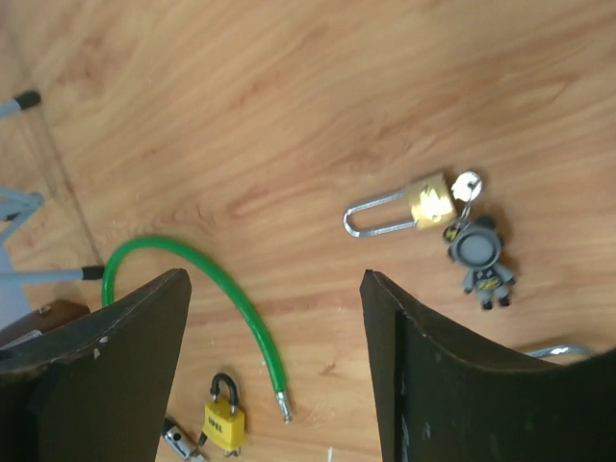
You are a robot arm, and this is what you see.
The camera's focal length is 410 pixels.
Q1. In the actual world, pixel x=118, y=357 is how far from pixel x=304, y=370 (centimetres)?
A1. roughly 30.3 centimetres

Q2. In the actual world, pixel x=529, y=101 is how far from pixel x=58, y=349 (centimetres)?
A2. roughly 24.0 centimetres

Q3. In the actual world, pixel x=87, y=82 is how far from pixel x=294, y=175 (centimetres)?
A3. roughly 27.6 centimetres

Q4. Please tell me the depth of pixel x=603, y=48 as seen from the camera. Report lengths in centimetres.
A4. roughly 20.3 centimetres

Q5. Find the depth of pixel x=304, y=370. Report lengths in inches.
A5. roughly 14.6 inches

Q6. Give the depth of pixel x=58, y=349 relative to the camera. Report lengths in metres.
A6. roughly 0.074 metres

